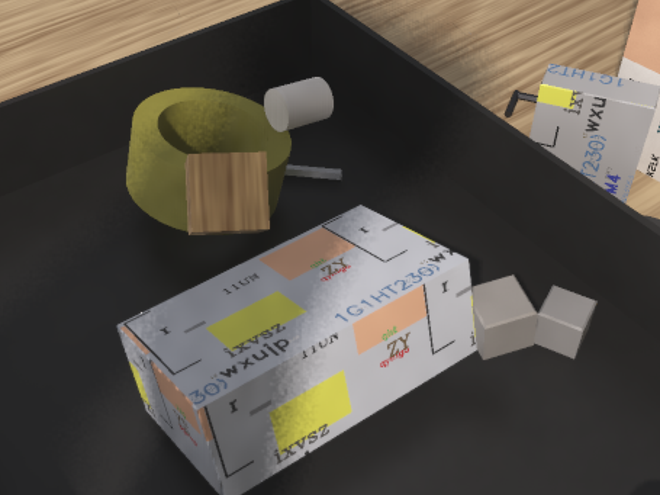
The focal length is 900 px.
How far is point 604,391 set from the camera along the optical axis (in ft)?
1.764

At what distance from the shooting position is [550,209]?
1.964 feet

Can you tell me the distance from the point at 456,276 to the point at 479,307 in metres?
0.027

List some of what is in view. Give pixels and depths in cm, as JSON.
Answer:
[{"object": "box", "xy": [595, 124], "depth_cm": 61.7}, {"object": "block", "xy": [227, 193], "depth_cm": 52.5}]

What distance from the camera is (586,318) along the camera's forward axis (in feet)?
1.776

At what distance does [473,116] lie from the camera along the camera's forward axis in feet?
2.047

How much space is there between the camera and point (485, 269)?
23.99 inches

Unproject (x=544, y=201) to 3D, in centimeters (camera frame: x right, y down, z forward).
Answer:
(14.2, -3.1, 60.0)

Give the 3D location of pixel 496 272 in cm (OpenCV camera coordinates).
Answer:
(11.2, 1.7, 60.7)

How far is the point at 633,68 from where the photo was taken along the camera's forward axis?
649 millimetres

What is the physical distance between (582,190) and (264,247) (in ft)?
0.699

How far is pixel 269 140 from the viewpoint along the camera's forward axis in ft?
2.025

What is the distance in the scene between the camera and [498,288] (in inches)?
20.00
